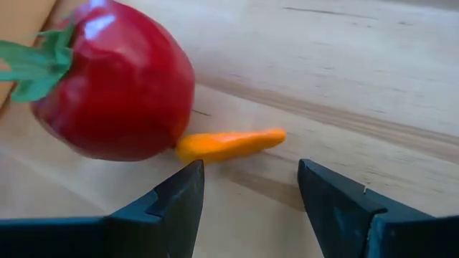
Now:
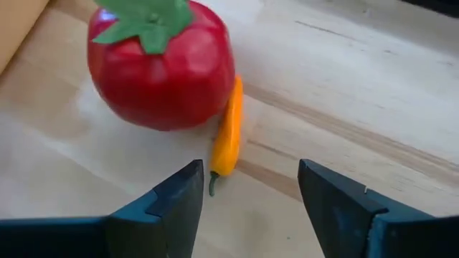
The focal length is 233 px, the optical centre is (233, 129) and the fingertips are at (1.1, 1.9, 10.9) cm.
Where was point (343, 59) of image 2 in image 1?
[346, 41]
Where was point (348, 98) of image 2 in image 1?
[357, 85]
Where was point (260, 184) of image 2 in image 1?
[261, 197]
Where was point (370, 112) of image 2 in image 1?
[388, 99]
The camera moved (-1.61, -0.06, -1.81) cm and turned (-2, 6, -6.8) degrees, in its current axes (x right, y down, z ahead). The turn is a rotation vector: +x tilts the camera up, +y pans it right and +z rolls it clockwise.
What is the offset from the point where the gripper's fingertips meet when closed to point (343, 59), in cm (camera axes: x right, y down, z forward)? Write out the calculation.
Match in image 1: (346, 41)
Lens distortion: small
Without the rotation = (346, 41) rotated by (2, -6, 6.8) degrees = (328, 48)
Parallax in x = 328 - 343 = -15 px
Pixels from centre = 328 - 233 = 95 px
Depth = (focal length * move right - pixels from centre * move ahead) / parallax = (233 * (-1.61) - 95 * (-1.81)) / (-15) = (-375.13 - (-171.95)) / (-15) = -203.18 / (-15) = 13.5 cm
Right of the camera = (x - centre x) * depth / focal length = (343 - 233) * 13.5 / 233 = 6.4 cm
Down from the camera = (y - centre y) * depth / focal length = (59 - 129) * 13.5 / 233 = -4.1 cm
From the fingertips = (right, down, depth) - fingertips = (6.4, -4.1, 13.5) - (1.1, 1.9, 10.9) = (5.3, -6.0, 2.6) cm
Would closing now pinch that exact spot? no
